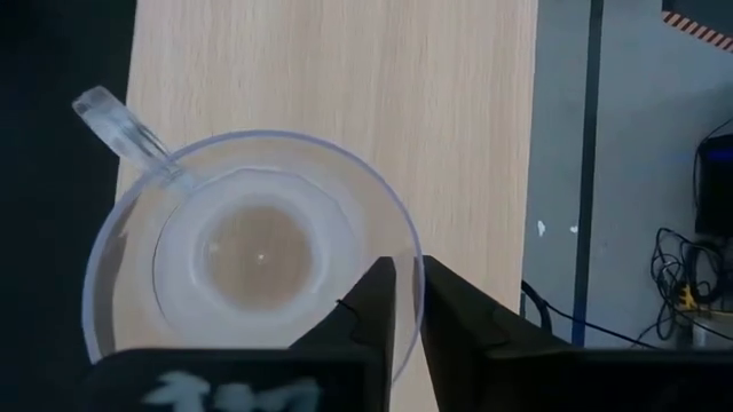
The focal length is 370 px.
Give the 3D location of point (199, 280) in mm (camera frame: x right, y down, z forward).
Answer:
(-67, 29, 148)

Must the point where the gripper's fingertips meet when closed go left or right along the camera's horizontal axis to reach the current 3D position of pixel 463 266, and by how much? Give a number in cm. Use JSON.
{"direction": "right", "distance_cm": 3.8}

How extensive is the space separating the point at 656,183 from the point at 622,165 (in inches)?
8.13

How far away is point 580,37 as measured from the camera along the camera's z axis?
1351 mm

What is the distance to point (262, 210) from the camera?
0.154m

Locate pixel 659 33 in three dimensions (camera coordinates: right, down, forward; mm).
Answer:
(1184, -709, 1484)

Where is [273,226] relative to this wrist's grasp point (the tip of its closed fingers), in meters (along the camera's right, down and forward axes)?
(-0.050, -0.011, 0.047)

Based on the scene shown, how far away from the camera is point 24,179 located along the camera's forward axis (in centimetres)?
13.0

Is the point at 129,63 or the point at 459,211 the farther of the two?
the point at 459,211

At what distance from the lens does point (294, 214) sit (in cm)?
15.8

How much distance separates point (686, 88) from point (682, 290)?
0.839m

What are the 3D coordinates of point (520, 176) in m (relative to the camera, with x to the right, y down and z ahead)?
(0.082, -0.017, 0.195)

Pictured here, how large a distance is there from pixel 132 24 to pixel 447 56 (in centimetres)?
13.4

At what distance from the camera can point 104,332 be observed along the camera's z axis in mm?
135

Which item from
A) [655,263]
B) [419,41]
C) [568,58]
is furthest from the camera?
[655,263]

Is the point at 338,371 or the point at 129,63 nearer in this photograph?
the point at 338,371

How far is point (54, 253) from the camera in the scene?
0.133m

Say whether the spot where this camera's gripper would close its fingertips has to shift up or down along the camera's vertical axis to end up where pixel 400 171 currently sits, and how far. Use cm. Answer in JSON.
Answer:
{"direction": "up", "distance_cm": 3.6}

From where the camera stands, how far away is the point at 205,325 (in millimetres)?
148

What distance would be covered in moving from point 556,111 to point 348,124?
1379 mm

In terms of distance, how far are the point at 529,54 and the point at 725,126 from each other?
6.811 ft

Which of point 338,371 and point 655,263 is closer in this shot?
point 338,371

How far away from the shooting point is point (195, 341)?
146 mm

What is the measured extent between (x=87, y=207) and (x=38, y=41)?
0.201 ft

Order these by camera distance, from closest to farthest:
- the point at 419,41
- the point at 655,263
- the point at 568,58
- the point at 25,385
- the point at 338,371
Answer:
1. the point at 338,371
2. the point at 25,385
3. the point at 419,41
4. the point at 568,58
5. the point at 655,263

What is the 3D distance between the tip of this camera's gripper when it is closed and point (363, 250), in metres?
0.061

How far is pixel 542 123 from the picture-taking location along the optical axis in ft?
4.267
